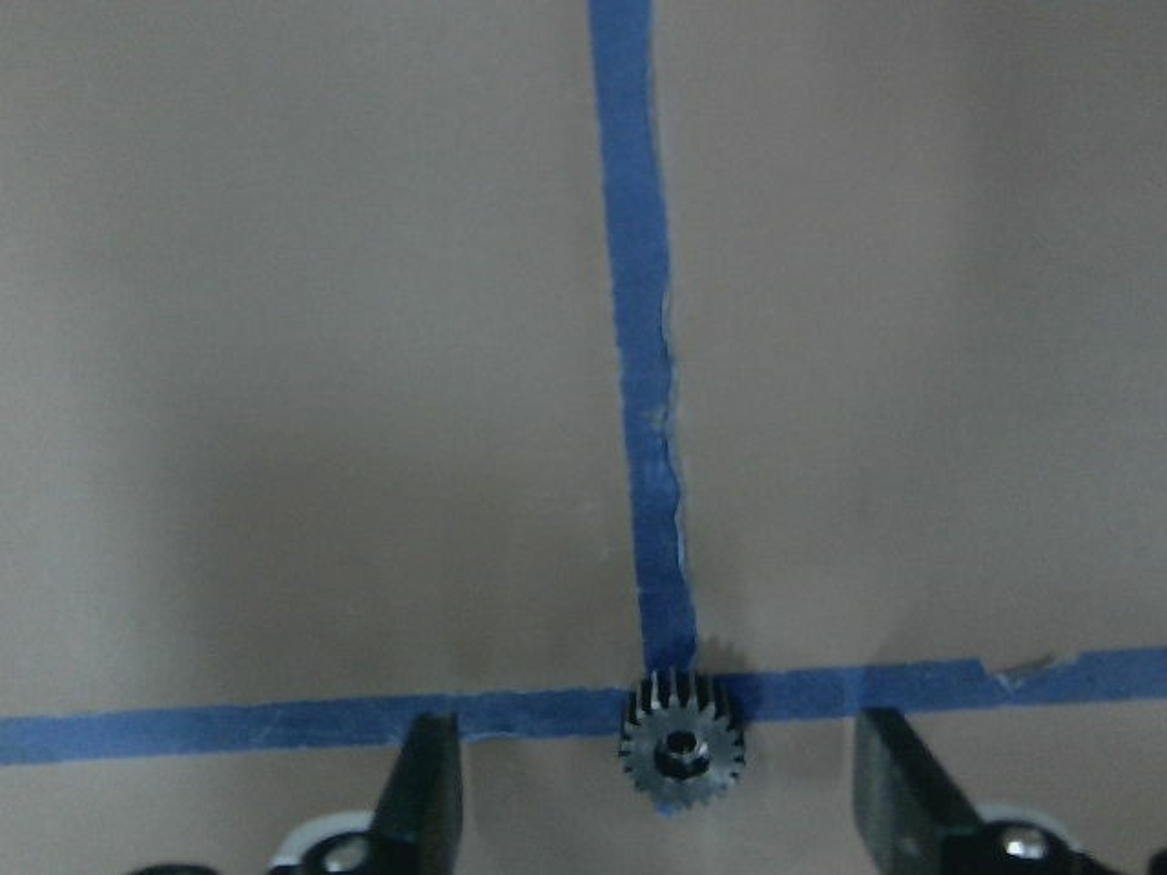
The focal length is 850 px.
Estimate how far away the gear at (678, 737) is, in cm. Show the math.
Real size ≈ 2.3 cm
Endpoints: (657, 674), (699, 800)
Size in pixels = √((699 - 657)² + (800 - 674)²) = 133 px
Depth = focal length × real size / size in pixels = 850 × 2.3 / 133 = 14.7 cm
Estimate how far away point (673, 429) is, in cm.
14.6
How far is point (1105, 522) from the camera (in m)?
0.144
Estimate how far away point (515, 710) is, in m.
0.158
